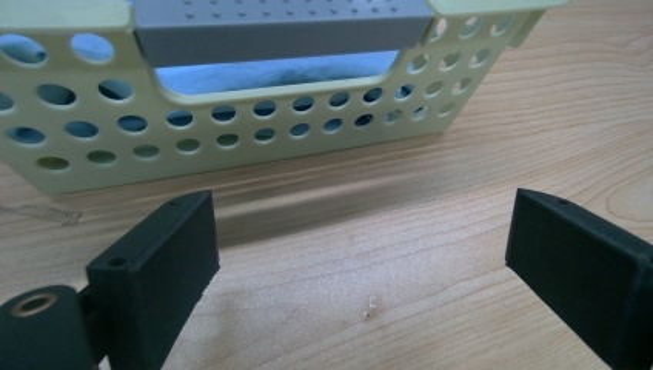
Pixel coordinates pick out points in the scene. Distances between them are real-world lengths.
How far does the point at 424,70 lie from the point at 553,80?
15.9 centimetres

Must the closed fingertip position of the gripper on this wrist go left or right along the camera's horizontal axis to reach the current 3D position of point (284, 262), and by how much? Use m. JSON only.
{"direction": "left", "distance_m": 0.027}

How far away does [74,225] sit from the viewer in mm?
131

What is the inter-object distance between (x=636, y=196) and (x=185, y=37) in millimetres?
235

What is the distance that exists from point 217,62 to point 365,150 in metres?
0.099

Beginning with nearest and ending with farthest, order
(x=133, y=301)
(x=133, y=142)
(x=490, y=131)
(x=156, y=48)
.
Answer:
(x=133, y=301)
(x=156, y=48)
(x=133, y=142)
(x=490, y=131)

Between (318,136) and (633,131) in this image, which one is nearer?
(318,136)

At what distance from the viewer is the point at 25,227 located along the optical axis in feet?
0.419

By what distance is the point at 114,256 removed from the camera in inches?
2.36

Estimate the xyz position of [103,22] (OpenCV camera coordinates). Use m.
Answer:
(-0.051, -0.037, 0.075)

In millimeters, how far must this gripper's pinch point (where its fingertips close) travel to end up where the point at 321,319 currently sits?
46

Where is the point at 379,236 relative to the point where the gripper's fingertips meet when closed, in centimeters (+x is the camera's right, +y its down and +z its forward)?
(1.4, 1.5, 3.4)

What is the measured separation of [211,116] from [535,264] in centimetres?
11.2

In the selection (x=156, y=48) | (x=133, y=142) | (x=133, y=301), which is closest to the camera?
(x=133, y=301)

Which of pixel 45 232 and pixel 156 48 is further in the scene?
pixel 45 232

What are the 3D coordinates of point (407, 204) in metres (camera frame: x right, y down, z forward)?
(0.038, 0.009, 0.159)

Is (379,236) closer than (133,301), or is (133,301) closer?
(133,301)

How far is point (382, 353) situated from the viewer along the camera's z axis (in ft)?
0.401

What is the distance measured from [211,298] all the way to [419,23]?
0.382 feet

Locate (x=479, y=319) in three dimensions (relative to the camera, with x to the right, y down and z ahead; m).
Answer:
(0.062, 0.054, 0.134)

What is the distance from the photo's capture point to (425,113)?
16.4 centimetres

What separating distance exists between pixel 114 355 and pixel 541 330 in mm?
150

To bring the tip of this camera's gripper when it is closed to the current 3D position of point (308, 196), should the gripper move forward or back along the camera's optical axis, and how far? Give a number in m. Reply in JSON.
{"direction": "forward", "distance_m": 0.040}

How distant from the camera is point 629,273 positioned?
0.061 meters

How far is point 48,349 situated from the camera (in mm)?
48

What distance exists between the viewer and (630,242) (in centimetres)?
6.4

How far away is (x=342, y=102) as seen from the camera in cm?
14.0
